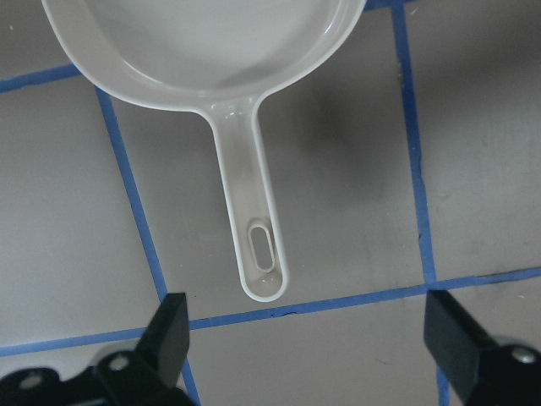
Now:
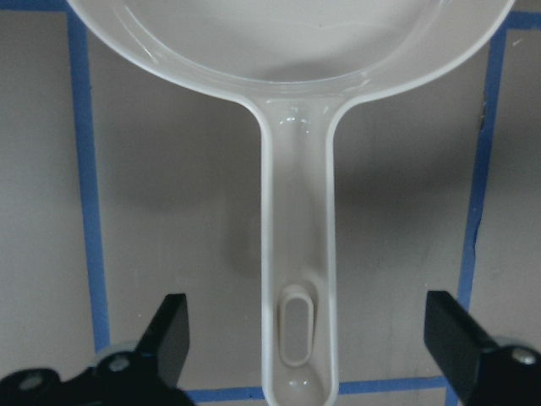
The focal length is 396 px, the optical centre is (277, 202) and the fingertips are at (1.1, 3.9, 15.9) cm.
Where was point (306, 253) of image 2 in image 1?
[257, 200]
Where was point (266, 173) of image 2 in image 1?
[219, 156]
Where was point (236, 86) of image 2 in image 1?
[194, 100]
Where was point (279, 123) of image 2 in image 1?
[224, 118]
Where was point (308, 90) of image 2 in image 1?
[248, 88]
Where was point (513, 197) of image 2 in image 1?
[444, 133]
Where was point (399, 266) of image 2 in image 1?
[362, 202]
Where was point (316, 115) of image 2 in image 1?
[246, 107]
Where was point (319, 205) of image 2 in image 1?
[256, 169]
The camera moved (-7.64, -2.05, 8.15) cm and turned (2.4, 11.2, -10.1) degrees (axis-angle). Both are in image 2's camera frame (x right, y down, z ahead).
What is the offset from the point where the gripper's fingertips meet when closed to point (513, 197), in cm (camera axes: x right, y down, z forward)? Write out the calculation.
Same point in image 1: (444, 133)
Lens distortion: small
Corrected for the turn = (444, 133) rotated by (-2.4, -11.2, 10.1) degrees = (366, 175)
Disparity in x = 366 - 513 = -147 px
Pixels from centre = 366 - 277 = 89 px
Depth = (focal length · move right - pixels from centre · move ahead) / disparity = (396 · (-7.64) - 89 · 8.15) / (-147) = (-3025.44 - 725.35) / (-147) = -3750.79 / (-147) = 25.5 cm
Right of the camera = (x - centre x) · depth / focal length = (513 - 277) · 25.5 / 396 = 15.2 cm
Down from the camera = (y - centre y) · depth / focal length = (197 - 202) · 25.5 / 396 = -0.3 cm
Offset = (right, down, depth) - fingertips = (15.2, -0.3, 25.5) - (1.1, 3.9, 15.9) = (14.1, -4.2, 9.6) cm
Between the fingers? no
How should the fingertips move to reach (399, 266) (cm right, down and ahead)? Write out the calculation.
Same point in image 1: (362, 202)
Lens distortion: small
Corrected for the turn = (362, 202) rotated by (-2.4, -11.2, 10.1) degrees = (281, 226)
Disparity in x = 281 - 399 = -118 px
Pixels from centre = 281 - 277 = 4 px
Depth = (focal length · move right - pixels from centre · move ahead) / disparity = (396 · (-7.64) - 4 · 8.15) / (-118) = (-3025.44 - 32.6) / (-118) = -3058.04 / (-118) = 25.9 cm
Right of the camera = (x - centre x) · depth / focal length = (399 - 277) · 25.9 / 396 = 8.0 cm
Down from the camera = (y - centre y) · depth / focal length = (266 - 202) · 25.9 / 396 = 4.2 cm
Offset = (right, down, depth) - fingertips = (8.0, 4.2, 25.9) - (1.1, 3.9, 15.9) = (6.9, 0.3, 10.0) cm
Between the fingers? no
